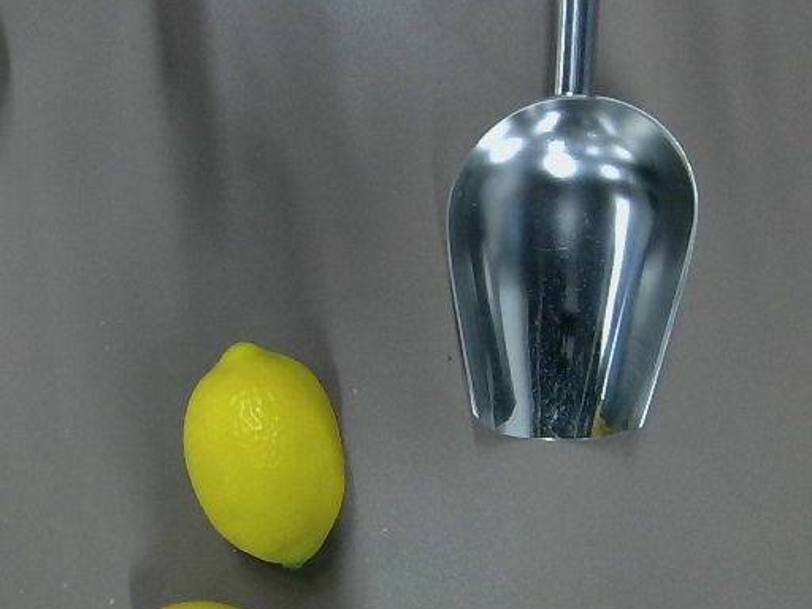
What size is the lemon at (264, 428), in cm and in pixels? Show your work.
Physical size ≈ 8.4 cm
Opposite edges: (264, 349), (264, 559)
Apparent size = 559 - 349 = 210 px
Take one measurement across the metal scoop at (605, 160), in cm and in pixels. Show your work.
Physical size ≈ 8.4 cm
Opposite edges: (467, 160), (685, 160)
Apparent size = 685 - 467 = 218 px
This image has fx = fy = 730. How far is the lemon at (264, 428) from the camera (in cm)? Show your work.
Distance = focal length * physical size / apparent size = 730 * 8.4 / 210 = 29.2 cm
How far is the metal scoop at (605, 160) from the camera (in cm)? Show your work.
Distance = focal length * physical size / apparent size = 730 * 8.4 / 218 = 28.1 cm
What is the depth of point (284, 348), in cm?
34.8
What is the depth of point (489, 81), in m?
0.343
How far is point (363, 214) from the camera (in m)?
0.347
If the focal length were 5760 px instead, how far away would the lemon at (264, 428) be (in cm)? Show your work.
Distance = focal length * physical size / apparent size = 5760 * 8.4 / 210 = 230.4 cm
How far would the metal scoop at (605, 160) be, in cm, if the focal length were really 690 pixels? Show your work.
Distance = focal length * physical size / apparent size = 690 * 8.4 / 218 = 26.6 cm
